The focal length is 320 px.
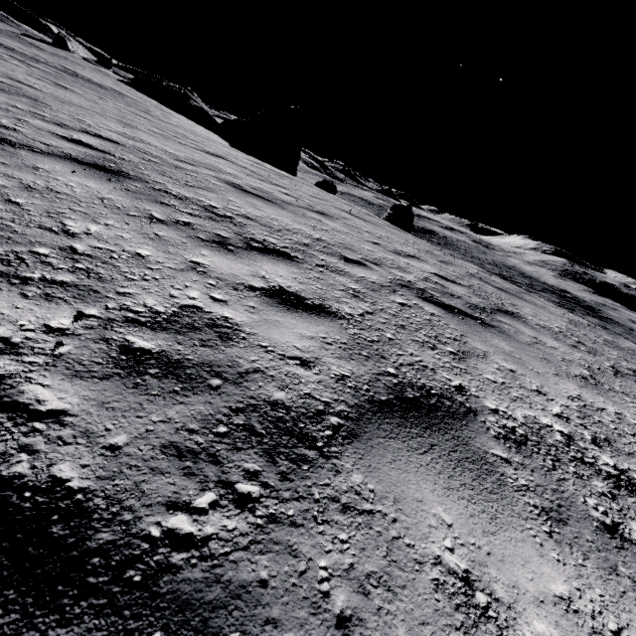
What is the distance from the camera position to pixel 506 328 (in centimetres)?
411

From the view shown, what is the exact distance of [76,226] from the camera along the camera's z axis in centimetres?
214

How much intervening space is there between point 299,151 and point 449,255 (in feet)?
95.1

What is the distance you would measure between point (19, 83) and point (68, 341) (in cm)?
906

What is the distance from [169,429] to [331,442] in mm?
624

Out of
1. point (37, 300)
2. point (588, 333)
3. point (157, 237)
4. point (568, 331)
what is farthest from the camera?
point (588, 333)

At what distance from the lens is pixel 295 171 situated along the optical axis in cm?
2872

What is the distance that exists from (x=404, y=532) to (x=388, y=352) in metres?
1.26

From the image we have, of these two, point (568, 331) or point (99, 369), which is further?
point (568, 331)

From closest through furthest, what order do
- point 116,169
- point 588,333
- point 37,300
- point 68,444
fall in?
point 68,444
point 37,300
point 116,169
point 588,333

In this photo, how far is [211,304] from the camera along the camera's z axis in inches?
75.3

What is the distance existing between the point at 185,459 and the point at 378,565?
0.68 meters

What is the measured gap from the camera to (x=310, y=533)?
972 millimetres

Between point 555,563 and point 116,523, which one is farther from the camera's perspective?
point 555,563

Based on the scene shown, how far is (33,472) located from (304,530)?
0.76 metres

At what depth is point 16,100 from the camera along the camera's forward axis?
505 cm

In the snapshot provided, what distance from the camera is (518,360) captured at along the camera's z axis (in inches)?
124

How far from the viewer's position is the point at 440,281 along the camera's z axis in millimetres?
5230

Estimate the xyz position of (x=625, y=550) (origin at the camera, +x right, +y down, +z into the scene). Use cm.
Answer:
(136, 103, 141)

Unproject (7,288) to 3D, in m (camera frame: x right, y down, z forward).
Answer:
(-1.36, -0.13, 1.39)

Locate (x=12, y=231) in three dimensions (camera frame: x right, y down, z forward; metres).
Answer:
(-1.73, -0.49, 1.80)

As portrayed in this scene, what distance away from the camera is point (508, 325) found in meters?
4.30

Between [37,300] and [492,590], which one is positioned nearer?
[492,590]
